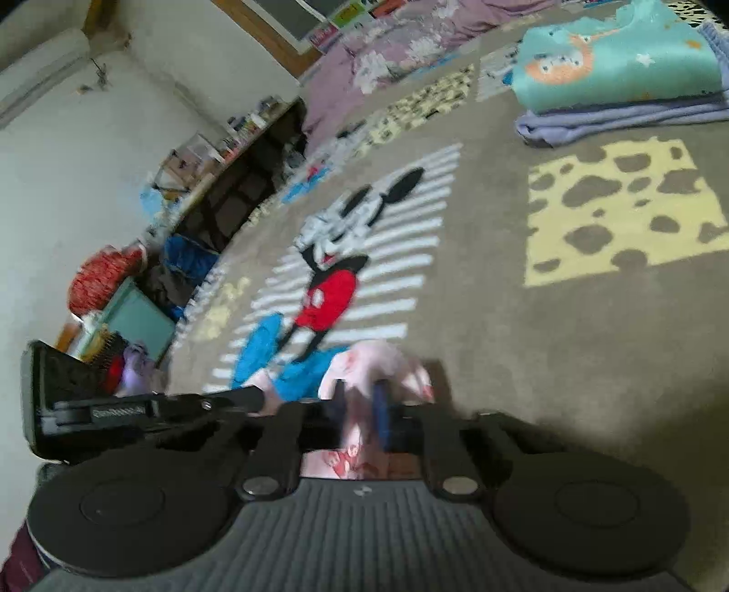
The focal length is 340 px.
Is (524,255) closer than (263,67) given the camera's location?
Yes

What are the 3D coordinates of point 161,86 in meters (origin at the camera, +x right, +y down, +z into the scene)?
(-1.342, -1.493, 1.643)

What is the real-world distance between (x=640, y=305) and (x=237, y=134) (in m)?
2.04

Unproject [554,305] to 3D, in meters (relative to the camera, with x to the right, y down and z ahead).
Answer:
(0.107, 0.000, 0.166)

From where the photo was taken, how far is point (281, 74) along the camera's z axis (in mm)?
1529

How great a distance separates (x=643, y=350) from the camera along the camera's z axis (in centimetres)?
11.5

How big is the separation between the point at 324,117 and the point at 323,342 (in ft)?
4.56

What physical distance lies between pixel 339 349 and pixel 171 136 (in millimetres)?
2155

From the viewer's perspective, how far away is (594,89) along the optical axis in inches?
6.97

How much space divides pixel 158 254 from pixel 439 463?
1.49 meters

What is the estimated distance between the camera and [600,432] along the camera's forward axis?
0.11 meters

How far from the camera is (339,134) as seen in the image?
0.94 meters

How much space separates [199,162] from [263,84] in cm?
59.8

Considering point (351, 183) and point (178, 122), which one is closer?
point (351, 183)

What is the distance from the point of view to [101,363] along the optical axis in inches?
17.74

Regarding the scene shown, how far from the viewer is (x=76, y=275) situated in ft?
3.69

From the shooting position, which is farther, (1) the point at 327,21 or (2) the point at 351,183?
(1) the point at 327,21

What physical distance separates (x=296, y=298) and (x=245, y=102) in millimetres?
1948

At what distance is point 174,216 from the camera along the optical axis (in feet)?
4.39

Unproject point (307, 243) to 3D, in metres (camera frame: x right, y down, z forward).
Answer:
(-0.077, -0.091, 0.484)

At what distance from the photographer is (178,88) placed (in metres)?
1.71

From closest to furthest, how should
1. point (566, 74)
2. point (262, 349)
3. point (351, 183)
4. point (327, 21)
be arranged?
point (566, 74) → point (262, 349) → point (351, 183) → point (327, 21)

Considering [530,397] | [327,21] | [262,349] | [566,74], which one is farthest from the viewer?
[327,21]
